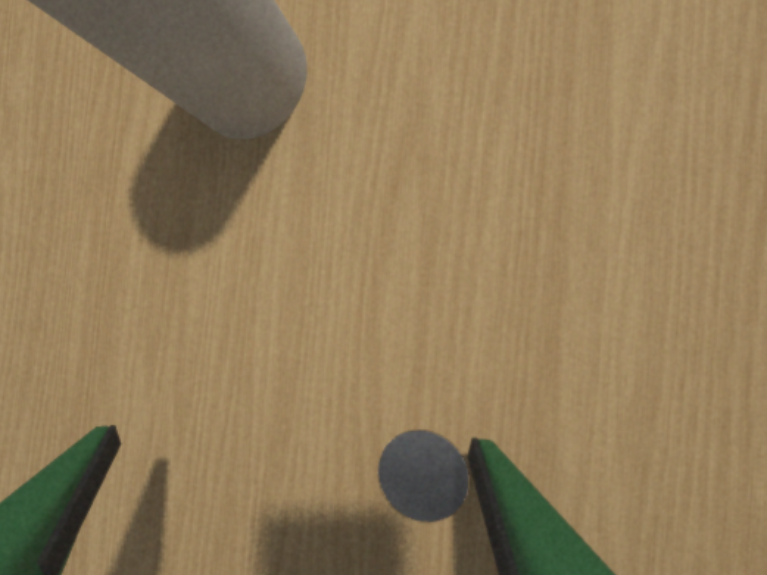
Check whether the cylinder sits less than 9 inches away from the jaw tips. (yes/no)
yes
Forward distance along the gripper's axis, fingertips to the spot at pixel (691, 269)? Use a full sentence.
Looking down the gripper's axis, the fingertips are behind the spot at pixel (691, 269) by 1.0 inches.
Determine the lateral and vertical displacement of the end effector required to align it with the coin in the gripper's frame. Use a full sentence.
Aiming the tool tip at the coin without moving forward requires 1.4 inches to the right and 0.8 inches down.
